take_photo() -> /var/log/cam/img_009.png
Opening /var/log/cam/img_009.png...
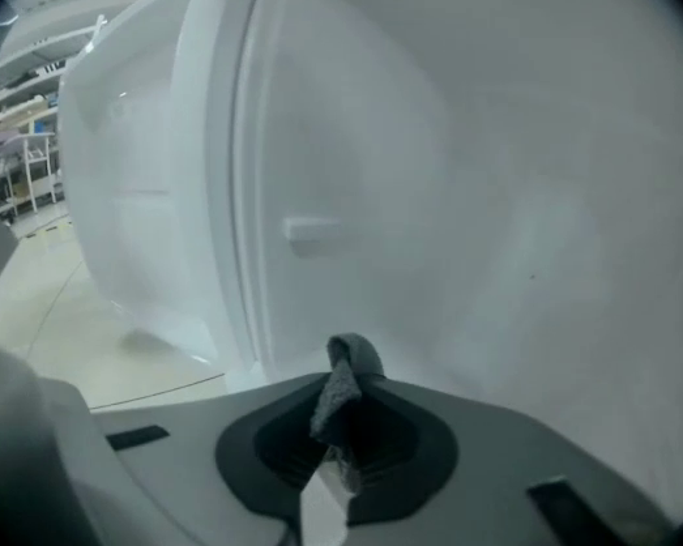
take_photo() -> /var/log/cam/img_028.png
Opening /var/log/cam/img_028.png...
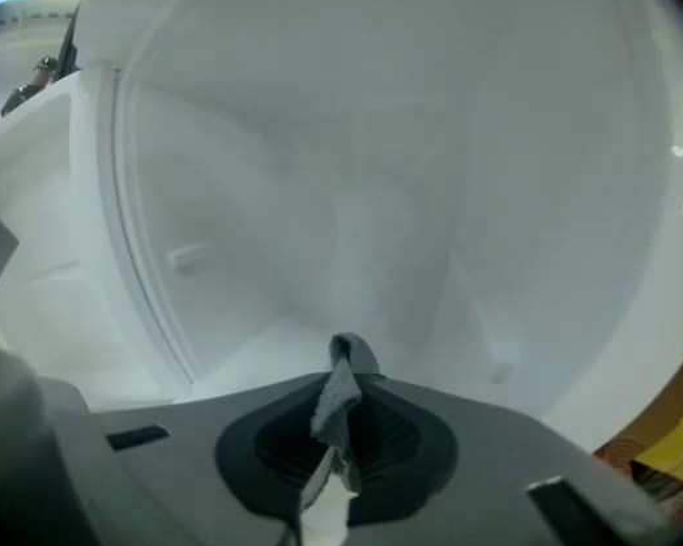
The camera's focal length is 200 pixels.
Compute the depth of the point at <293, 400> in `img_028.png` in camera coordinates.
7.2 centimeters
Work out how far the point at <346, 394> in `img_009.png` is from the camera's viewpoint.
8.6 centimeters
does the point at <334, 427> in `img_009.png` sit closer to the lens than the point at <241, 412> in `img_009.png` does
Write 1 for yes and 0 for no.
0
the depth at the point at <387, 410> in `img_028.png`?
6.7 centimeters
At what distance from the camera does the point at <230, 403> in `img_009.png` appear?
6.4 centimeters
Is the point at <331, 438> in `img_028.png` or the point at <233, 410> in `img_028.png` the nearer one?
the point at <233, 410> in `img_028.png`
